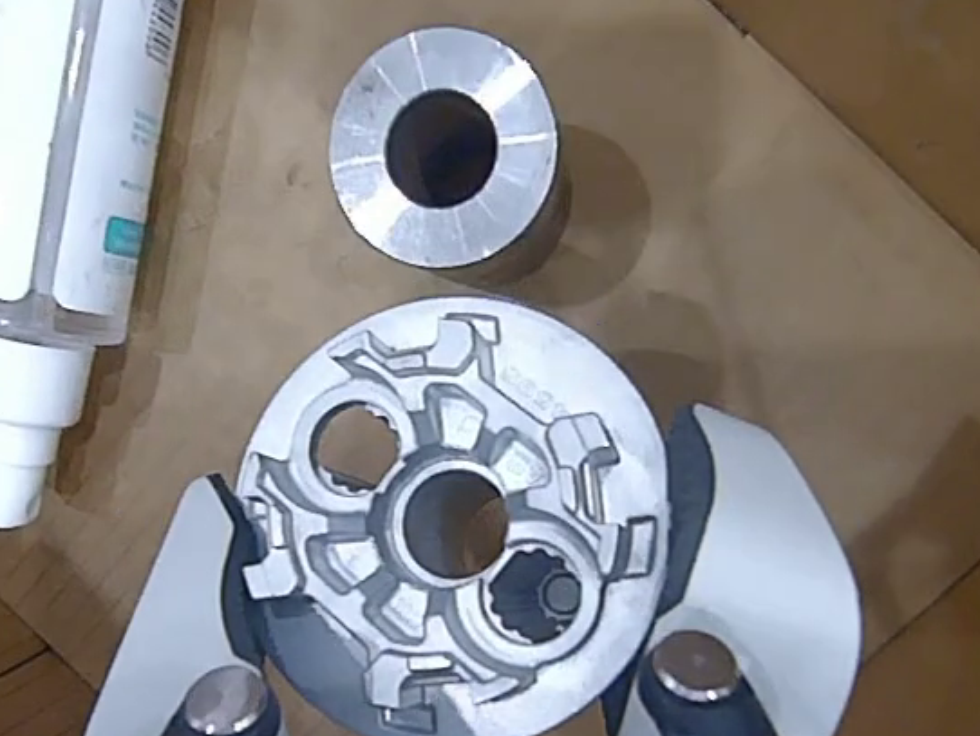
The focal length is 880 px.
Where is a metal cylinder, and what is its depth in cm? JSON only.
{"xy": [416, 165], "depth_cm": 16.4}
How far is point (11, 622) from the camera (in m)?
0.219
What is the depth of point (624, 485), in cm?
10.9
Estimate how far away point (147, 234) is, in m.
0.205
